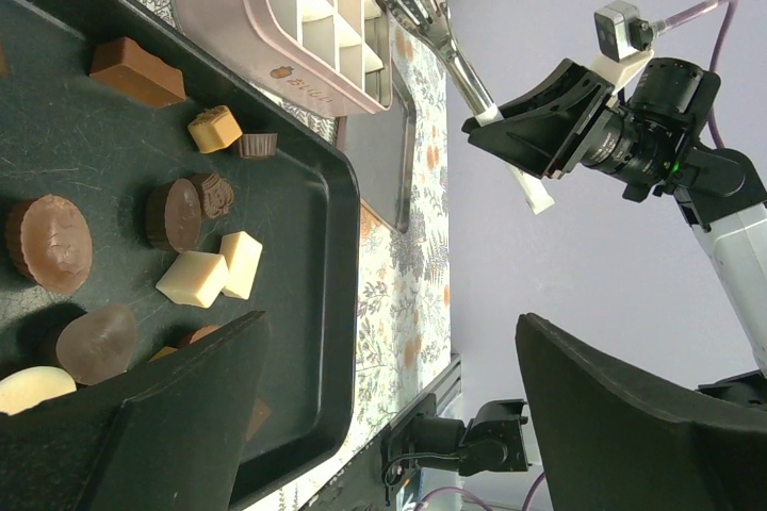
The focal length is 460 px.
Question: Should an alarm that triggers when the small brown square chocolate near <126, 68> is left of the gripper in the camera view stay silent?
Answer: No.

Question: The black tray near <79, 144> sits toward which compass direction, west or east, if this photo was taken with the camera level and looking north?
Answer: West.

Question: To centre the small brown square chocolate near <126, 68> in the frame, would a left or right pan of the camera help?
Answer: Left.

